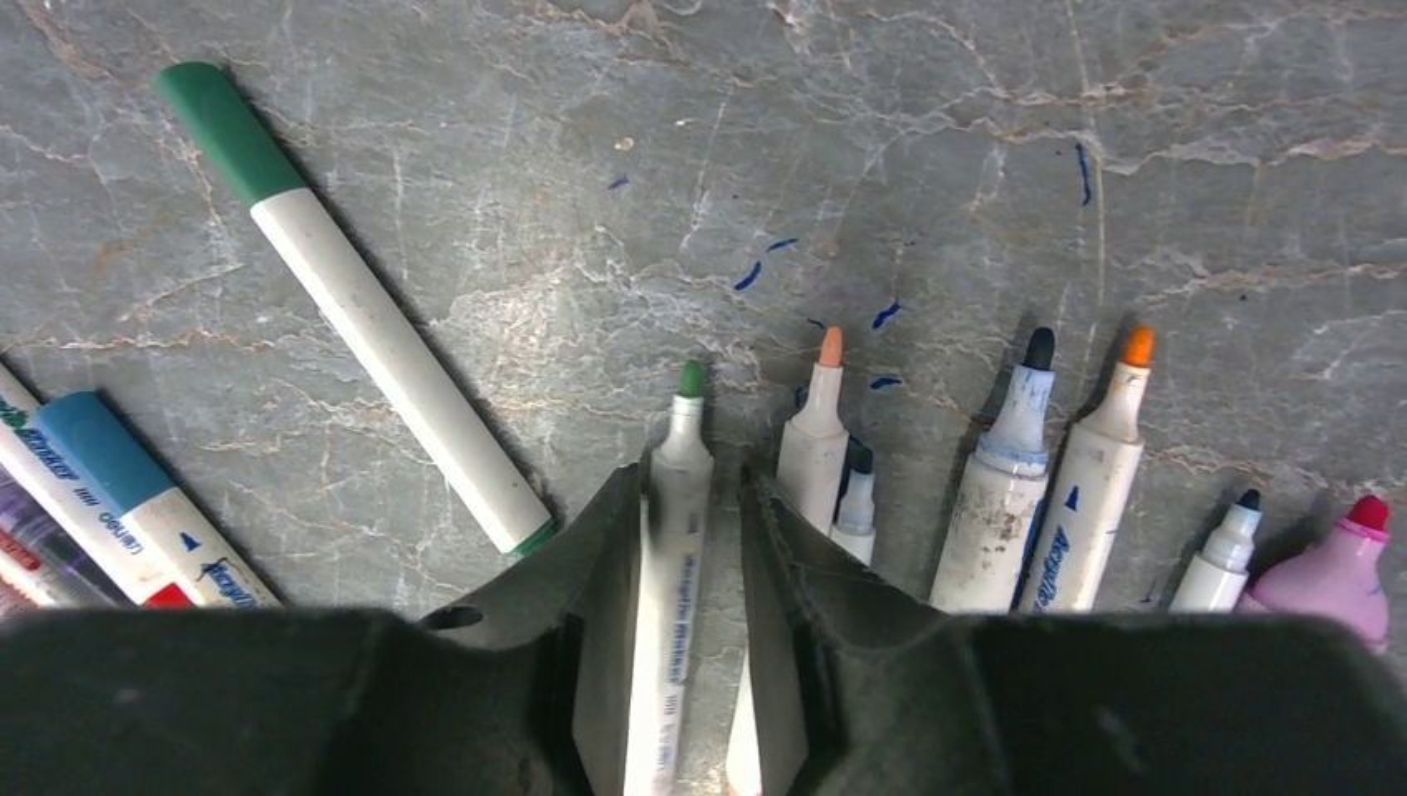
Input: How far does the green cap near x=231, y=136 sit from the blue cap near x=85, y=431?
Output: approximately 8 centimeters
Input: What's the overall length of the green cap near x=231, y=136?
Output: approximately 3 centimeters
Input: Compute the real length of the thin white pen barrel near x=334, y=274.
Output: approximately 9 centimeters
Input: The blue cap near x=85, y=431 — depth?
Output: approximately 16 centimeters
